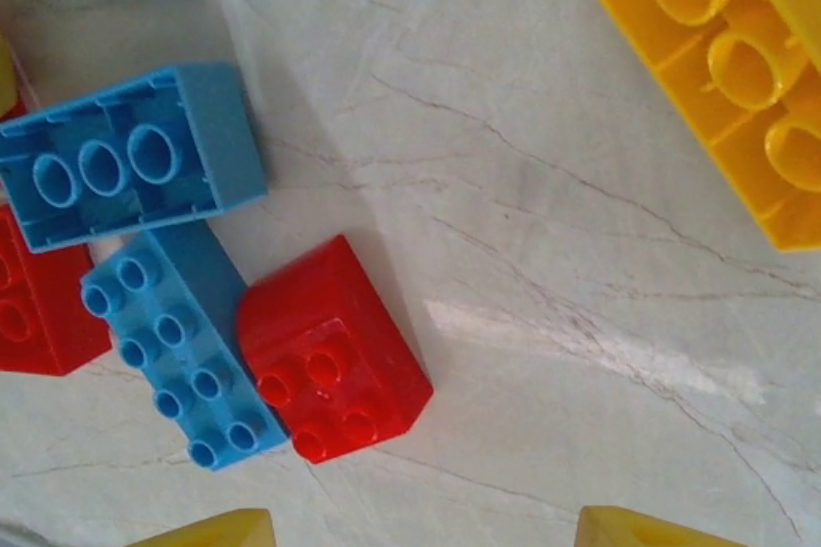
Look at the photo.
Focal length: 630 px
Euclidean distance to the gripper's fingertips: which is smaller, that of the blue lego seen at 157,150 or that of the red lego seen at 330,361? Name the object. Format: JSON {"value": "red lego"}
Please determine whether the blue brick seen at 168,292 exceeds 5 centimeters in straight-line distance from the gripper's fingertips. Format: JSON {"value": true}
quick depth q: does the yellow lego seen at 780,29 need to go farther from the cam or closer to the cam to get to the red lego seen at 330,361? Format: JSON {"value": "farther"}
